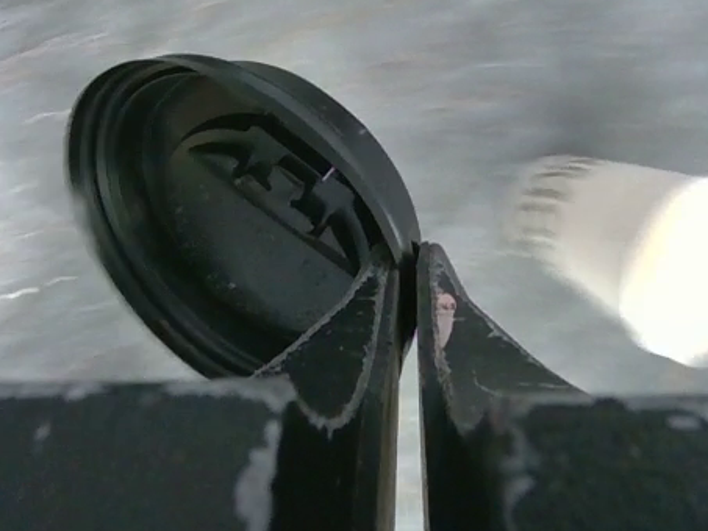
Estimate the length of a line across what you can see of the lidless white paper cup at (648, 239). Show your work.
True size ~ 7.6 cm
Opposite edges: (635, 338), (658, 171)
Apparent size = sqrt((658 - 635)**2 + (338 - 171)**2) = 169 px
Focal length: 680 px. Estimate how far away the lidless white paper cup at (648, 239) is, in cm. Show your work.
Distance from the camera = focal length * true size / apparent size = 680 * 7.6 / 169 = 30.6 cm
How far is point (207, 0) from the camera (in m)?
0.289
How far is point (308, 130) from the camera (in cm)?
12.3
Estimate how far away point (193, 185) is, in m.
0.159
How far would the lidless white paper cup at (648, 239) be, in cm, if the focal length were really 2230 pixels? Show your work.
Distance from the camera = focal length * true size / apparent size = 2230 * 7.6 / 169 = 100.3 cm
